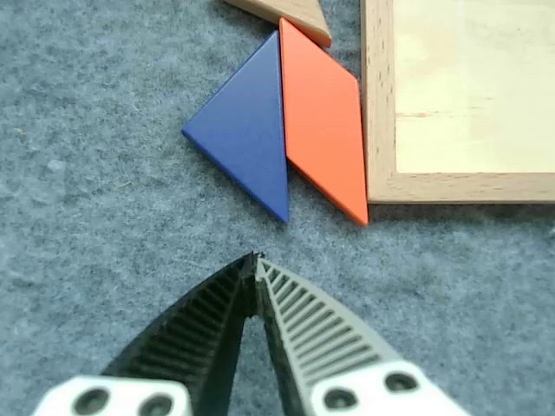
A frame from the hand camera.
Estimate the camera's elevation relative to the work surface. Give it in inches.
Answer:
5.3
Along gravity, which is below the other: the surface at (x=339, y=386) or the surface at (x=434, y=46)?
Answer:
surface at (x=434, y=46)
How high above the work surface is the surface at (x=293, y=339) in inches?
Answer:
1.7
